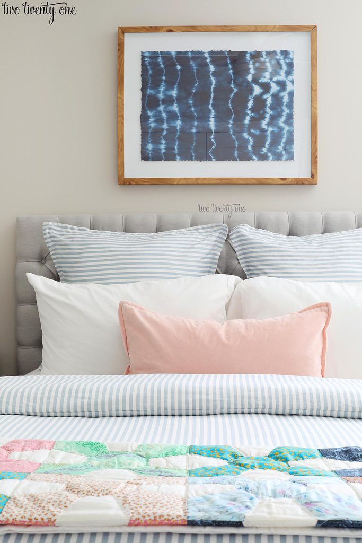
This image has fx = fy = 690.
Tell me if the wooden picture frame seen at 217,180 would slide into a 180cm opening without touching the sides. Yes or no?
Yes
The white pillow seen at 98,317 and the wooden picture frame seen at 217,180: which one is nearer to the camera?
The white pillow
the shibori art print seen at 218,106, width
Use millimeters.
~765mm
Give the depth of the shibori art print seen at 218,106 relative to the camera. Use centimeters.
~268.5cm
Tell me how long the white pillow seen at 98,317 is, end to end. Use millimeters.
~675mm
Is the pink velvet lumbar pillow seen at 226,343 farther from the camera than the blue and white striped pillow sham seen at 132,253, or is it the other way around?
The blue and white striped pillow sham
